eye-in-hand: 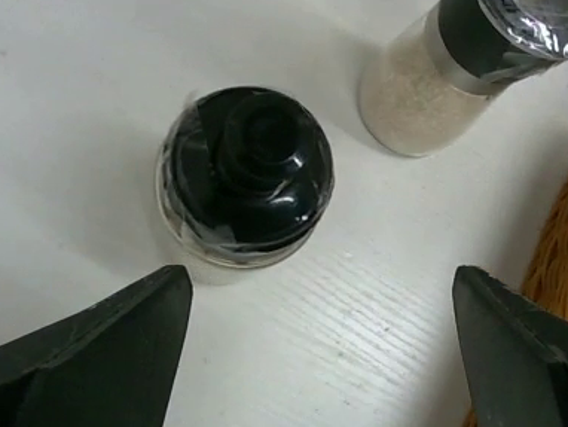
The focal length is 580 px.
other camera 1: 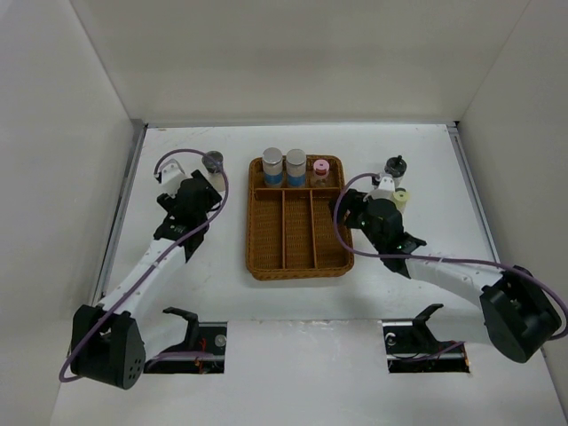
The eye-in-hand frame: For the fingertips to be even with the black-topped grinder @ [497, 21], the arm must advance 101 mm.
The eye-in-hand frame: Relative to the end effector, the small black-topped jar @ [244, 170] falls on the left.
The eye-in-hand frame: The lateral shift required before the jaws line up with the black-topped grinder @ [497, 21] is 61 mm to the right.
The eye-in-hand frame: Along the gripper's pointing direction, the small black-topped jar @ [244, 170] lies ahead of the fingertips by 27 mm.
